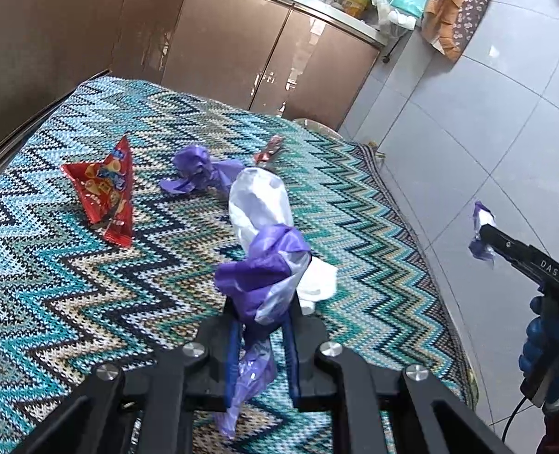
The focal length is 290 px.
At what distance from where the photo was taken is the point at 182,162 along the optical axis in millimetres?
284

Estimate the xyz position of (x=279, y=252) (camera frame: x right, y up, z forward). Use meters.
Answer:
(0.000, -0.009, 0.101)

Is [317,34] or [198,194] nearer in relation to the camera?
[198,194]

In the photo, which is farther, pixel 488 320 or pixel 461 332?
pixel 461 332

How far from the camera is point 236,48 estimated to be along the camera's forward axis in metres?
1.063

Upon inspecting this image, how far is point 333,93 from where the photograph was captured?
1238mm

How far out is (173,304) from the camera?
0.207 m

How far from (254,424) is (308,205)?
0.277 m

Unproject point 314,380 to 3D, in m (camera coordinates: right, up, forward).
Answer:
(0.010, -0.042, 0.070)

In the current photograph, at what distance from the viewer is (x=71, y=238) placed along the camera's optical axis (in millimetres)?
198

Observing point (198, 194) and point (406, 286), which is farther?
point (406, 286)

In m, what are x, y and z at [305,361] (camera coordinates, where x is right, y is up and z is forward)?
(0.008, -0.039, 0.076)

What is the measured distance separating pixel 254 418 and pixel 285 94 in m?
1.308

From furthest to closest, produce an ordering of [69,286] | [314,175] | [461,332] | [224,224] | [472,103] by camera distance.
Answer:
[472,103]
[461,332]
[314,175]
[224,224]
[69,286]

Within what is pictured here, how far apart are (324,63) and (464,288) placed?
107.3cm

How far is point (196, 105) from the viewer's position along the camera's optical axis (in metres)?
0.444

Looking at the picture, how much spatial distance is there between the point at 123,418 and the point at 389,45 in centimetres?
139.4

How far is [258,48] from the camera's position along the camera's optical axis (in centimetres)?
107.4

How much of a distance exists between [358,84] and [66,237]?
135.2 cm

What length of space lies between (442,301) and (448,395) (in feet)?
1.195

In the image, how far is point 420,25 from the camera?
799 mm

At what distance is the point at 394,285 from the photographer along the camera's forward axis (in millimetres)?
337

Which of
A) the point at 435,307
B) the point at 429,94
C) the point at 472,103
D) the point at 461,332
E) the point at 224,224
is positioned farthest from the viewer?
the point at 429,94
